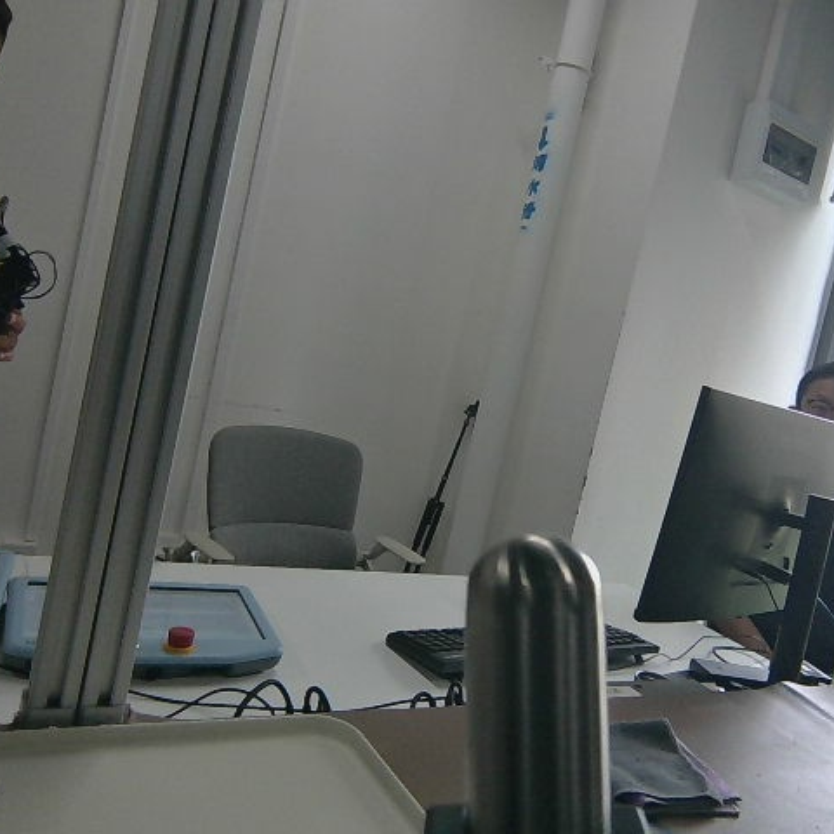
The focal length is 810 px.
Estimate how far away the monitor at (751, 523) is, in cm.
118.7
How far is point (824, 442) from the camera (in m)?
1.290
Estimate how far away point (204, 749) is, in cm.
57.3
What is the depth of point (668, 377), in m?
2.554
